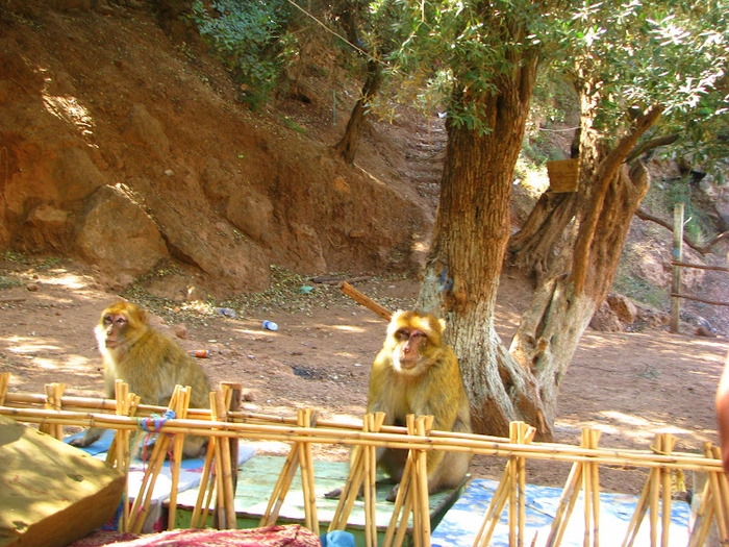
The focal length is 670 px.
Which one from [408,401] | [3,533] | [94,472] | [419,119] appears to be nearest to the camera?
[3,533]

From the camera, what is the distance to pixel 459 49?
4895 mm

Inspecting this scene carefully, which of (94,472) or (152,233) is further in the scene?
(152,233)

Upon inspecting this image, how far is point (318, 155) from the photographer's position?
1512cm

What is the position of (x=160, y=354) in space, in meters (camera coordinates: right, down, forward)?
(-1.49, 0.59, 4.86)

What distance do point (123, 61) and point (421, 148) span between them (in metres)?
8.95

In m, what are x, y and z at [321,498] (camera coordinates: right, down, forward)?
(-0.25, 1.32, 3.91)

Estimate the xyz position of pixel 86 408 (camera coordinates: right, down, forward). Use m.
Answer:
(-1.39, 0.68, 3.34)

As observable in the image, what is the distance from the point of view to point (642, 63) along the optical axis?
579 cm

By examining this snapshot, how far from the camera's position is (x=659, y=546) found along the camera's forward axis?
3322 mm

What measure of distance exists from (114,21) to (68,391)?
10665 mm

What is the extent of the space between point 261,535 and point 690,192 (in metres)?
20.7

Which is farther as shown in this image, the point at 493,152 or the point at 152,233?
the point at 152,233

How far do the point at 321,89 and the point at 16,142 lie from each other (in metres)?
9.44

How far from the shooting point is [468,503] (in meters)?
4.20

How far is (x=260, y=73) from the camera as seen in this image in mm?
13359

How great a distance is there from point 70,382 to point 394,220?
980 cm

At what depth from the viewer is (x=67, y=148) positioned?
11.4 m

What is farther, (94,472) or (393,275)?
(393,275)

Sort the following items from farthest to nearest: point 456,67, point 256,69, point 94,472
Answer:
1. point 256,69
2. point 456,67
3. point 94,472

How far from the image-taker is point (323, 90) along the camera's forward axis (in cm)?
1855

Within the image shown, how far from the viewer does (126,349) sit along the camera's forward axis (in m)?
4.88

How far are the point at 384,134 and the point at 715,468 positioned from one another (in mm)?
16921
